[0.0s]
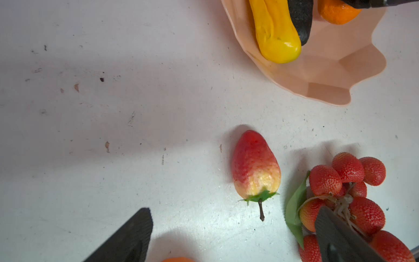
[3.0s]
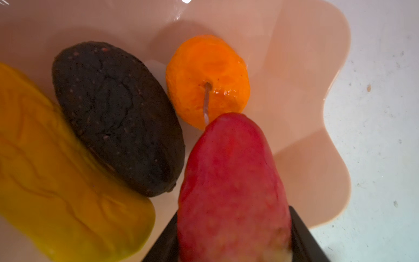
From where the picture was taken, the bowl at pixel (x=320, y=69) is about 11 cm away.
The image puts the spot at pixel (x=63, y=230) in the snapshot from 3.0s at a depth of 9 cm.
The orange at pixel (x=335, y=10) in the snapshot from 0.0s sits 21 cm from the camera.
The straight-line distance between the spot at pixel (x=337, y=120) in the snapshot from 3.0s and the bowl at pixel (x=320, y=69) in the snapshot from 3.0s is 10 cm.
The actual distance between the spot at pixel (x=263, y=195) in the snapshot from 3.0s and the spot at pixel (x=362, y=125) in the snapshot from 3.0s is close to 19 cm.
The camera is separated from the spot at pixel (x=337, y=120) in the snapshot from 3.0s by 18 cm.
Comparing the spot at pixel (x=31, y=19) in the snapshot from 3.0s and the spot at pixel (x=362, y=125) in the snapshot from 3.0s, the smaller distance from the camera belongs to the spot at pixel (x=31, y=19) in the snapshot from 3.0s.
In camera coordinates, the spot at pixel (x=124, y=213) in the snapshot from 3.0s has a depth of 11 cm.
